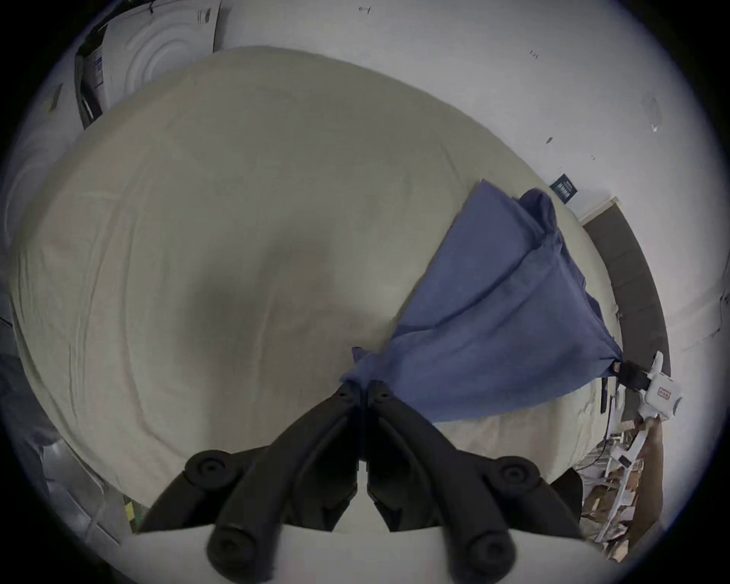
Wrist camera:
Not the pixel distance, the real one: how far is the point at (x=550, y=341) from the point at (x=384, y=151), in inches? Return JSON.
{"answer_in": 13.4}
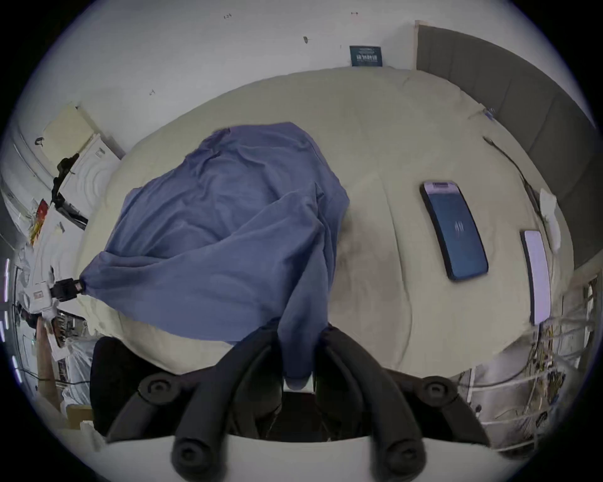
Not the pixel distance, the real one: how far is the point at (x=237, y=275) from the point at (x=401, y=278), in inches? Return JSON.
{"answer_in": 7.3}
